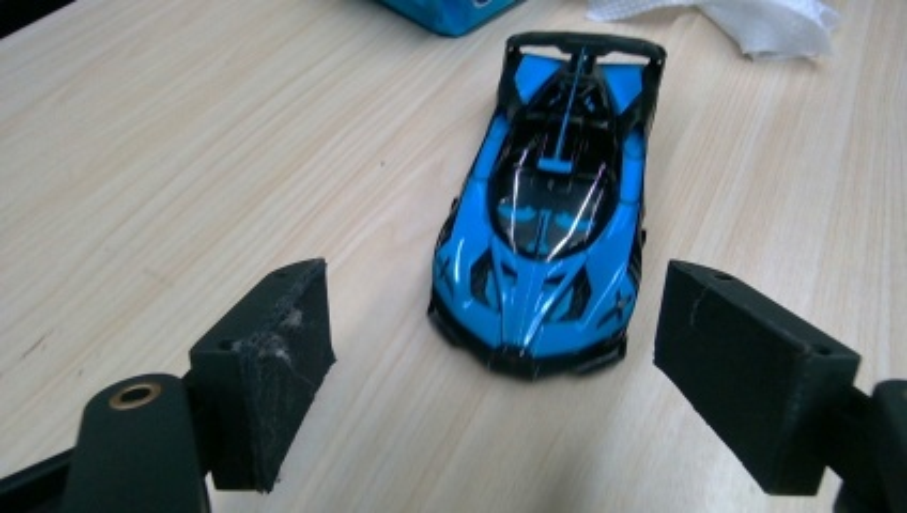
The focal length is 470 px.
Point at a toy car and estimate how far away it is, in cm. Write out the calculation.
Position in the image: (537, 263)
Opposite edges: (462, 194), (643, 214)
Size in pixels = √((643 − 462)² + (214 − 194)²) = 182 px
Actual size ≈ 6.2 cm
Distance from the camera = focal length × actual size / size in pixels = 470 × 6.2 / 182 = 16.0 cm
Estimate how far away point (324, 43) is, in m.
0.280
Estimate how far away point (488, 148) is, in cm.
17.7
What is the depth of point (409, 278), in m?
0.178
